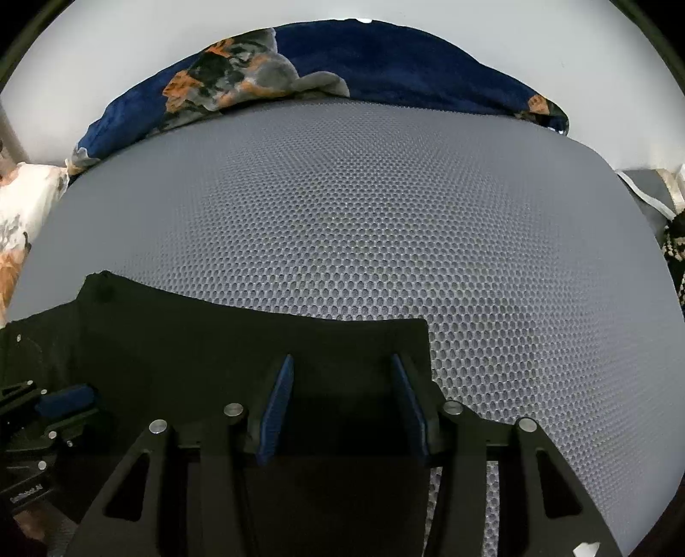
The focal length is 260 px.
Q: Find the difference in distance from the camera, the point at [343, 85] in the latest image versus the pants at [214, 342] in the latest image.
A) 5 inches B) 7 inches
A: A
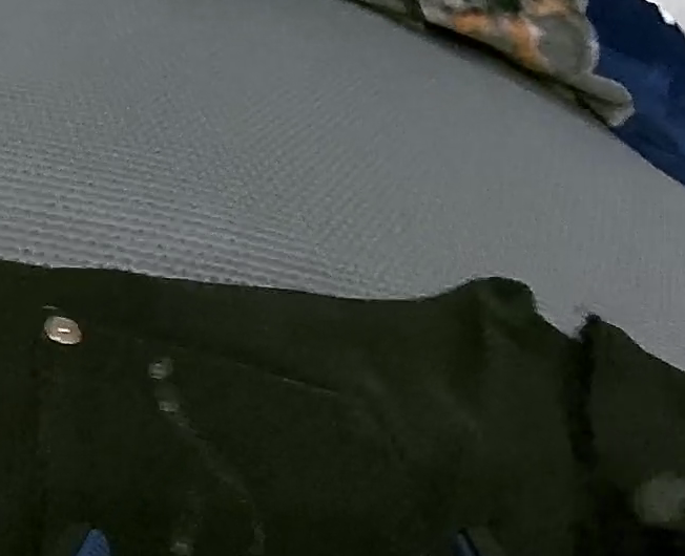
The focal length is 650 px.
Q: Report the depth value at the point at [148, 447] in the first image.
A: 2 inches
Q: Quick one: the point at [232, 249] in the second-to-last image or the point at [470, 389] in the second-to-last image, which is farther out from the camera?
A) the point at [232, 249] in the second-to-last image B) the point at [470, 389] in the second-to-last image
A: A
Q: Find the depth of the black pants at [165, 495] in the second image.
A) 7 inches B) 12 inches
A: A
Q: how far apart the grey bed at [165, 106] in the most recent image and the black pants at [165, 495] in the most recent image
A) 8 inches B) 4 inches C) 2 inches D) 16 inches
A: A
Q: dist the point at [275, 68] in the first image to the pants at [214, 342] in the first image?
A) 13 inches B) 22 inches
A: A
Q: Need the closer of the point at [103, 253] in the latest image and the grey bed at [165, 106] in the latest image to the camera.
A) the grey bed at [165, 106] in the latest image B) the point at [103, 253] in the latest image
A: B
